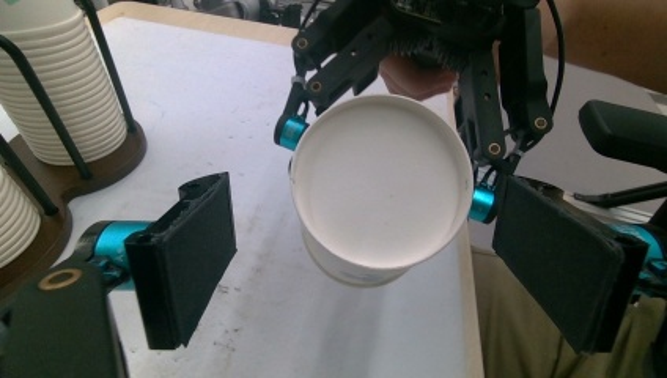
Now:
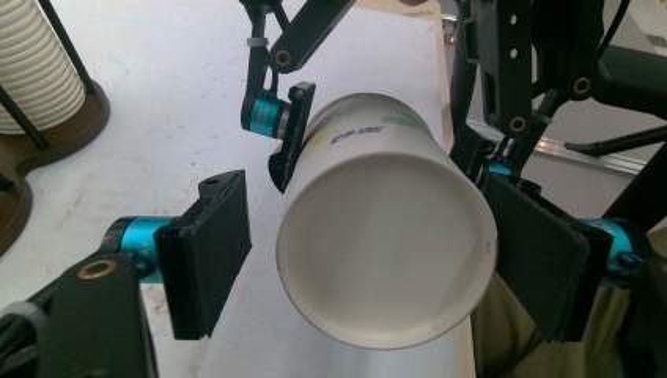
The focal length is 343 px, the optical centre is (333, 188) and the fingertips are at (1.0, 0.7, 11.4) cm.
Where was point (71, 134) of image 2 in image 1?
[111, 167]
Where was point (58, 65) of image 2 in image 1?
[109, 106]
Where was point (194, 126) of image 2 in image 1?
[222, 164]
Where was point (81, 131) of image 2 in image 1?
[120, 164]
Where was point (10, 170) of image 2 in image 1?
[56, 198]
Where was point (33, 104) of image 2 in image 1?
[84, 139]
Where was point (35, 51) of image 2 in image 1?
[92, 94]
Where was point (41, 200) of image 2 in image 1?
[80, 226]
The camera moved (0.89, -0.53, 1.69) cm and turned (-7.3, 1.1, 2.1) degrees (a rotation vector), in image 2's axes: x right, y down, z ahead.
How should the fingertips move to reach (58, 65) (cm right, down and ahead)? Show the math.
Same point in image 1: (109, 106)
Lens distortion: small
Without the rotation = (109, 106) rotated by (7.3, -1.1, -2.1) degrees = (87, 66)
Disparity in x = 87 - 58 = 29 px
Pixels from centre = 87 - 333 = -246 px
Depth = (focal length · move right - pixels from centre · move ahead) / disparity = (343 · 0.89 - (-246) · 1.69) / 29 = (305.27 - (-415.74)) / 29 = 721.01 / 29 = 24.9 cm
Right of the camera ≈ -20.2 cm
Down from the camera ≈ -9.1 cm
Offset = (right, down, depth) - fingertips = (-20.2, -9.1, 24.9) - (1.0, 0.7, 11.4) = (-21.2, -9.8, 13.5) cm
Between the fingers? no
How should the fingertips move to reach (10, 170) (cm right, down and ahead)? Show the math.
Same point in image 1: (56, 198)
Lens distortion: small
Without the rotation = (56, 198) rotated by (7.3, -1.1, -2.1) degrees = (44, 164)
Disparity in x = 44 - 10 = 34 px
Pixels from centre = 44 - 333 = -289 px
Depth = (focal length · move right - pixels from centre · move ahead) / disparity = (343 · 0.89 - (-289) · 1.69) / 34 = (305.27 - (-488.41)) / 34 = 793.68 / 34 = 23.3 cm
Right of the camera ≈ -22.2 cm
Down from the camera ≈ -1.2 cm
Offset = (right, down, depth) - fingertips = (-22.2, -1.2, 23.3) - (1.0, 0.7, 11.4) = (-23.2, -1.9, 11.9) cm
Between the fingers? no
